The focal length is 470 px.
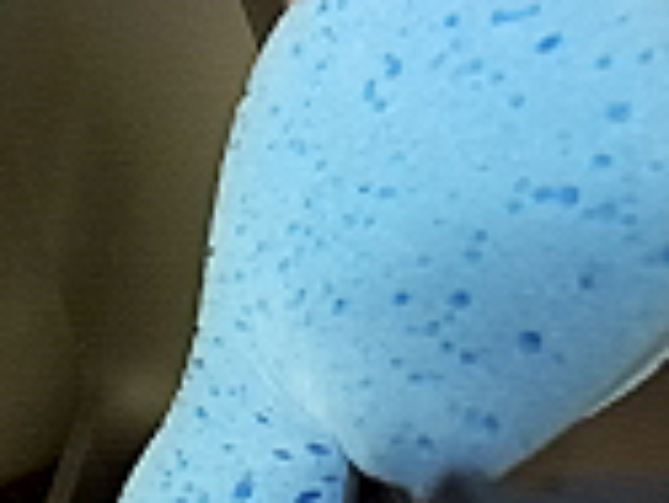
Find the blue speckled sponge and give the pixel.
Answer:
(473, 243)

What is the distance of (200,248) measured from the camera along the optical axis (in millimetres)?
187

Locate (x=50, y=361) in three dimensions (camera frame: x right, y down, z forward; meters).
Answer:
(-0.147, 0.057, 0.234)

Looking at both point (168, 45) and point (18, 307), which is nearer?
point (168, 45)

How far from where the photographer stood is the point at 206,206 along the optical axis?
18.6cm

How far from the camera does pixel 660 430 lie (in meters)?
0.154

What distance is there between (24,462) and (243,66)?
231 mm

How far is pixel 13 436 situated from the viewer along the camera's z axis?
23.8cm

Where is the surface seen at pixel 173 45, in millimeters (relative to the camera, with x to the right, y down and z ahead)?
(-67, -86, 191)

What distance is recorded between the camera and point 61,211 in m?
0.201

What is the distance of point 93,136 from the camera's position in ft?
0.651

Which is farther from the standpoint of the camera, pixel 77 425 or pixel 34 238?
pixel 34 238

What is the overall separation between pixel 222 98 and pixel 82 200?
3.04 inches

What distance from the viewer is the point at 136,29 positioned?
19.5 cm

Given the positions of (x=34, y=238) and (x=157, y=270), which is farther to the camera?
(x=34, y=238)

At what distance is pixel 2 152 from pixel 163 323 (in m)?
0.161

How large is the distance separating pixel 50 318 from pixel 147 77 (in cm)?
13.5

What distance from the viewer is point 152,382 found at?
18.9 centimetres
